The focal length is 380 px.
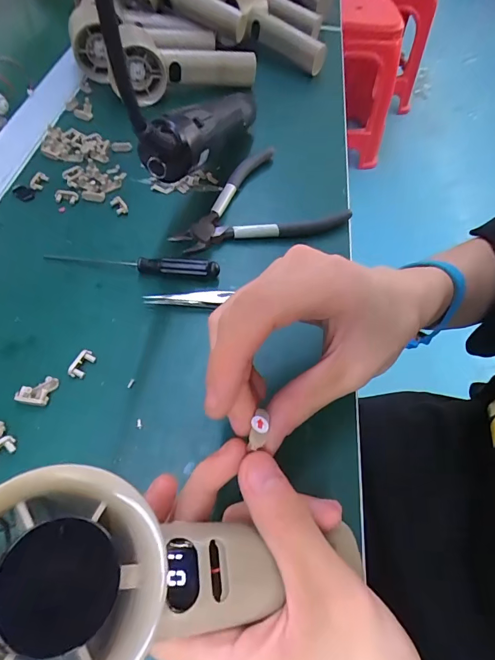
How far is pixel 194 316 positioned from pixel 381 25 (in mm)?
1615

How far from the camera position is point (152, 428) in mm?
230

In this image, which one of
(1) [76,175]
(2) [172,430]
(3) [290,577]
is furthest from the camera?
(1) [76,175]

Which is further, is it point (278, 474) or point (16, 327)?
point (16, 327)

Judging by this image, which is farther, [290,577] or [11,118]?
[11,118]

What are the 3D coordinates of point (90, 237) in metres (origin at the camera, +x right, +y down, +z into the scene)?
(-0.127, -0.074, 0.306)

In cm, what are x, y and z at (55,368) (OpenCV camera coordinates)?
(-12.4, 2.5, 24.4)

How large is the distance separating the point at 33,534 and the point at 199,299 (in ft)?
0.626

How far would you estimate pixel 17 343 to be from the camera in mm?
253

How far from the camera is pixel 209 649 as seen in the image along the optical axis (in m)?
0.129

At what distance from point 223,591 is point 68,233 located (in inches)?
10.89

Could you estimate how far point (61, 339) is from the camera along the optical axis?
0.258 m

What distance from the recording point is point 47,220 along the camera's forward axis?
0.312 metres

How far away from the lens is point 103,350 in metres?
0.255

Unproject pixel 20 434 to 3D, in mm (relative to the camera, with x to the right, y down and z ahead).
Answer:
(-133, 61, 222)

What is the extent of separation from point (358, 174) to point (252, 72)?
4.388 ft

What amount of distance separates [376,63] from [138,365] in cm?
164.6

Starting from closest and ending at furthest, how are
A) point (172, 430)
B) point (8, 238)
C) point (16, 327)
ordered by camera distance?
point (172, 430) → point (16, 327) → point (8, 238)

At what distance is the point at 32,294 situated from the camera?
0.274 metres

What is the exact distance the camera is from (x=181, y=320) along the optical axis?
270mm

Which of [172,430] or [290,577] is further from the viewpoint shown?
[172,430]

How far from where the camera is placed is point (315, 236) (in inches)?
12.99

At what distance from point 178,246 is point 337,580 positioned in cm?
24.6
